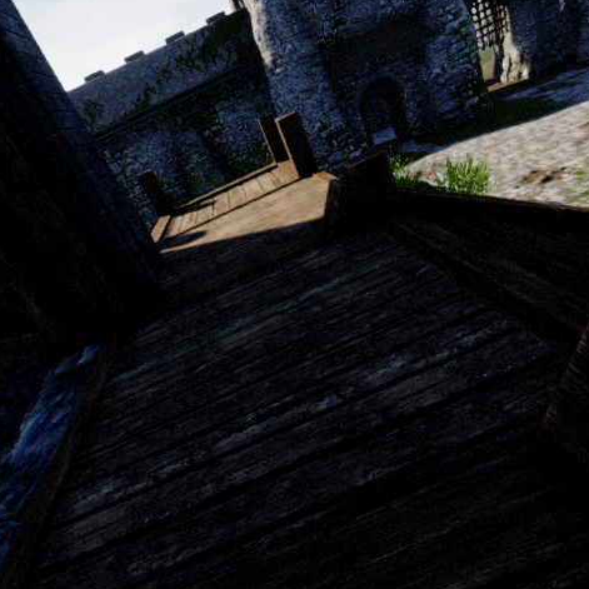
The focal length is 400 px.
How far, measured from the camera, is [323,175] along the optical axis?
6.03 metres

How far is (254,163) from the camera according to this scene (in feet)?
87.5

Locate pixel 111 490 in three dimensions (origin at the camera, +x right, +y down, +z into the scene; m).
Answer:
(-0.94, 1.01, 2.02)

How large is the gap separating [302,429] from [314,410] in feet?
0.39

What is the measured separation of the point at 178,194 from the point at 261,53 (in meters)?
10.1

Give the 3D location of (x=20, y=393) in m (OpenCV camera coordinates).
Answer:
(-3.14, 1.13, 4.43)

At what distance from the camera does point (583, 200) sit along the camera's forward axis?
10686 mm

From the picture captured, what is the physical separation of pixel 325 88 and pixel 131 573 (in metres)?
24.4

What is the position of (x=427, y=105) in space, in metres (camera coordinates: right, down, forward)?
(7.82, -11.22, 24.19)

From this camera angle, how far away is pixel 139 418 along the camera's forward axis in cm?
248

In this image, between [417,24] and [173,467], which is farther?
[417,24]

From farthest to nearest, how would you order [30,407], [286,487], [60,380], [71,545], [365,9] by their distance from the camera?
1. [365,9]
2. [30,407]
3. [60,380]
4. [71,545]
5. [286,487]

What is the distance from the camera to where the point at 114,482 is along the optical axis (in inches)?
81.3

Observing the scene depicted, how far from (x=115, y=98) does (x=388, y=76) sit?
16.0 meters

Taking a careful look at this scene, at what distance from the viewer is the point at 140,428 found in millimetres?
2385

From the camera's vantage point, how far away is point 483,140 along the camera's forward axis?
18607 millimetres

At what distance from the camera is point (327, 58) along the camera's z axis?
22.2 metres

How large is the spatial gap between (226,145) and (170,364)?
83.3 ft

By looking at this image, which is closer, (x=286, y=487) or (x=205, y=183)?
(x=286, y=487)

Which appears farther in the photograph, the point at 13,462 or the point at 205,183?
the point at 205,183

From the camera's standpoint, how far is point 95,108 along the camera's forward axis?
76.3 feet

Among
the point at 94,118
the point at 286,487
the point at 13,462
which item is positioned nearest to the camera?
the point at 286,487

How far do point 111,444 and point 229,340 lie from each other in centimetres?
99
